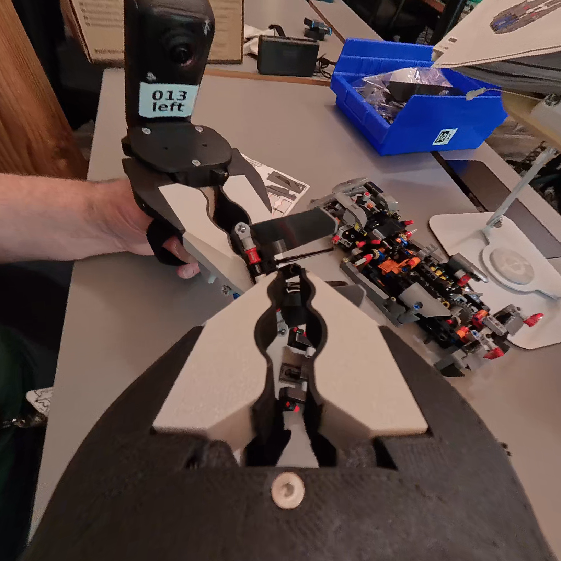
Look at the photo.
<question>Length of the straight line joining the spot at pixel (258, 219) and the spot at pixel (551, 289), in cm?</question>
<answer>43.0 centimeters</answer>
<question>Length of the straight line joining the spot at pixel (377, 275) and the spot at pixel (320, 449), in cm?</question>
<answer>20.2 centimeters</answer>
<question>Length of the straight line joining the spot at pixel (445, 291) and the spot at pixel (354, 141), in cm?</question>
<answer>35.6 centimeters</answer>
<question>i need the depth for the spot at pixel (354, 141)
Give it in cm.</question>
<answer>52.9 centimeters</answer>
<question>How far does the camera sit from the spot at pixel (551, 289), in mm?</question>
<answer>368 millimeters</answer>
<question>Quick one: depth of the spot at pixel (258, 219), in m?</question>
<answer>0.202 meters</answer>
